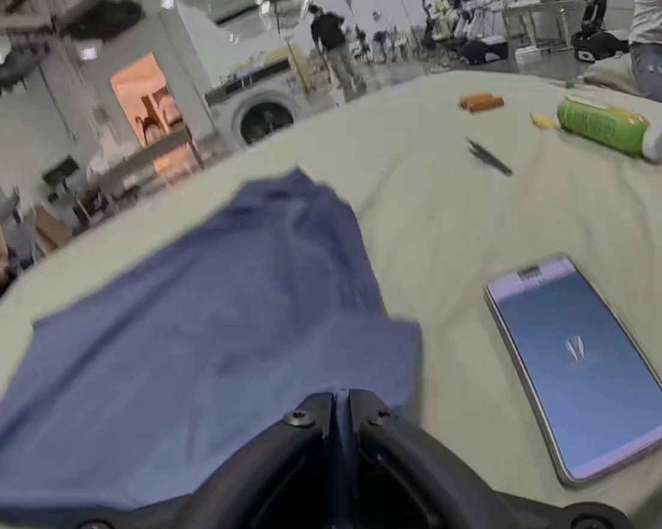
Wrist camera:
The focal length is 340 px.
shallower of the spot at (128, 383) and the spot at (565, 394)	the spot at (565, 394)
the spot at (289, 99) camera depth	1972 mm
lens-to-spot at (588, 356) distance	158 mm
